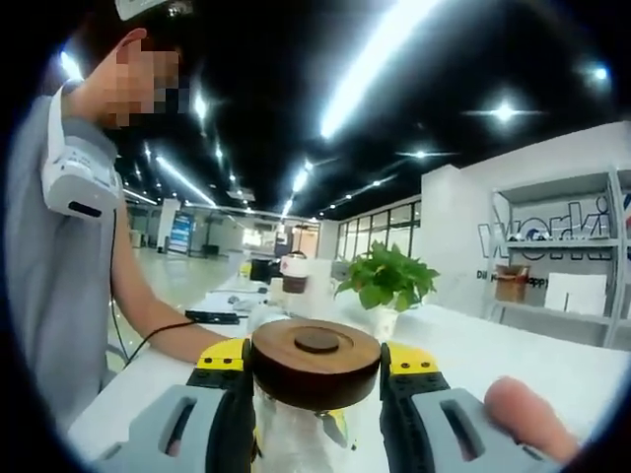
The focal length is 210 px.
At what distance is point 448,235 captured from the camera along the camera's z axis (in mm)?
2814

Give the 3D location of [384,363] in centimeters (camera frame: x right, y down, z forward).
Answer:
(2.9, 5.9, 8.6)

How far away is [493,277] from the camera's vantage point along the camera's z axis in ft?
5.366

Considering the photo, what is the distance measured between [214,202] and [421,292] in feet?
19.047

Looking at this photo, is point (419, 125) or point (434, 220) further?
point (434, 220)

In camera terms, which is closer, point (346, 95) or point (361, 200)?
point (346, 95)

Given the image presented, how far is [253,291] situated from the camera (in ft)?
3.140

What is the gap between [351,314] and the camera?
79.4cm

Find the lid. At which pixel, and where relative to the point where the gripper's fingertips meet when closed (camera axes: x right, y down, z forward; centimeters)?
(315, 360), offset (-1.5, -0.1, -4.2)

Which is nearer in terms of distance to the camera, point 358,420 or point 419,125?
point 358,420

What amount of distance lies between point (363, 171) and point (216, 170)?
3285mm

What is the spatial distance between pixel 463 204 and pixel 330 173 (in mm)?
2642

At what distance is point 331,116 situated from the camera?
2284 mm

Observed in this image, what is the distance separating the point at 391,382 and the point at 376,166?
3956 millimetres

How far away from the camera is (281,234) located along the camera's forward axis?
5561mm

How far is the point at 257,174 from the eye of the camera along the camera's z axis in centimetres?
441.9

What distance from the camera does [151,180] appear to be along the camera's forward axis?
4.128 m

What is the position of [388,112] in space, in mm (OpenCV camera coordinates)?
(834, -1658, 2216)
